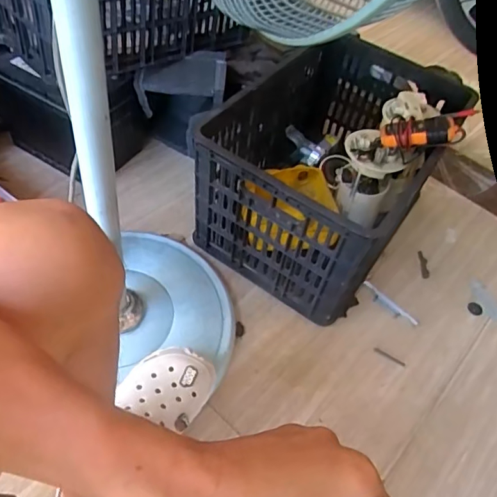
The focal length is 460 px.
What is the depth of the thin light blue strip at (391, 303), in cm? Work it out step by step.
Endpoints: (363, 283), (415, 325)
Actual size: about 13.1 cm
Size in pixels = sqrt((415 - 363)^2 + (325 - 283)^2) = 67 px
Depth = focal length * actual size / size in pixels = 460 * 13.1 / 67 = 89.9 cm
